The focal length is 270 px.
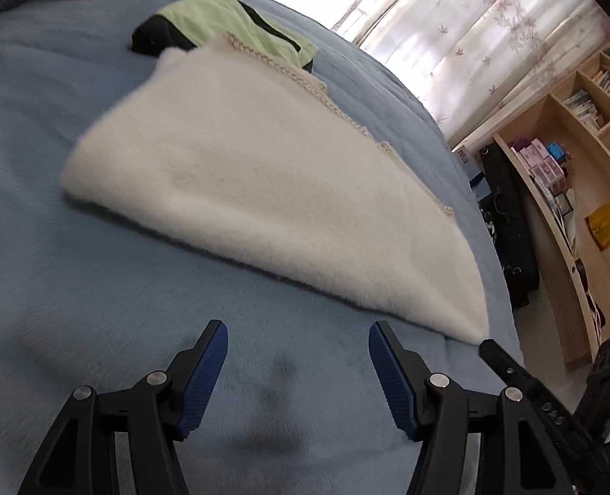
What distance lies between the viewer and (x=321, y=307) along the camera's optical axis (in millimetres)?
206

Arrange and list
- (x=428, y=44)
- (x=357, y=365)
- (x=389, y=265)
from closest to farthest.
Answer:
(x=357, y=365), (x=389, y=265), (x=428, y=44)

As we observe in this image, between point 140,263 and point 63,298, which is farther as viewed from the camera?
point 140,263

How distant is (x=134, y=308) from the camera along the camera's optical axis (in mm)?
125

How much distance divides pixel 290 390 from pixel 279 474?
0.190 feet

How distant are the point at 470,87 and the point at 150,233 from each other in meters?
1.60

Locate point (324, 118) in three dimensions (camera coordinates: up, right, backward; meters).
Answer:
(0.172, 0.028, -0.337)

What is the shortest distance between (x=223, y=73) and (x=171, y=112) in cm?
12.1

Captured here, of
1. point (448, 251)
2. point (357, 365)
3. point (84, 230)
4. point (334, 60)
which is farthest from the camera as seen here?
point (334, 60)

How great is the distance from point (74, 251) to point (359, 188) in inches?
10.25

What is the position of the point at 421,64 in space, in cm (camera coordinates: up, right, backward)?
(97.0, 62.1, -110.5)

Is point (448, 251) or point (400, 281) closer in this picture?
point (400, 281)

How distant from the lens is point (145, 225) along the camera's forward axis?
150 millimetres

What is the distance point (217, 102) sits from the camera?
0.23 m

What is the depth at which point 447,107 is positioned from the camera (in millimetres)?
1209

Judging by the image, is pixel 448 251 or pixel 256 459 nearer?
pixel 256 459

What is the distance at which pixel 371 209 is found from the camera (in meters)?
0.28

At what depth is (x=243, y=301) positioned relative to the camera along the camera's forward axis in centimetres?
16.9

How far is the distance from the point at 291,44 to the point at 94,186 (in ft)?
1.44

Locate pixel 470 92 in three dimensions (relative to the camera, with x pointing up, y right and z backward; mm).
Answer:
(836, 896, -1089)

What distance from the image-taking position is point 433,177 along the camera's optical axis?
2.086 ft

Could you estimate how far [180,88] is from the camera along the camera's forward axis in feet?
0.67

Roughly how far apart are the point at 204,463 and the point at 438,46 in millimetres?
1635
